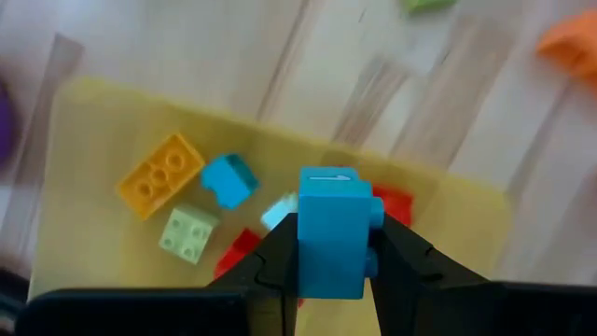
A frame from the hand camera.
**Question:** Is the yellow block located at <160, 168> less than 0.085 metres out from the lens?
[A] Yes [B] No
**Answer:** B

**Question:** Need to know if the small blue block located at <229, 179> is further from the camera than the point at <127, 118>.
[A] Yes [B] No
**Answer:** B

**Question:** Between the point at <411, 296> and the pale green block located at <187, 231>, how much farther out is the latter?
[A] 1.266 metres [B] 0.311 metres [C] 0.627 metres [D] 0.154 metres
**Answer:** D

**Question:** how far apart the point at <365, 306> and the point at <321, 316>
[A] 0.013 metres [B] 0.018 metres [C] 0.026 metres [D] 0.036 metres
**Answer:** D

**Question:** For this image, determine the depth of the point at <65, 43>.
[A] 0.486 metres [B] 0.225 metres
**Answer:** B

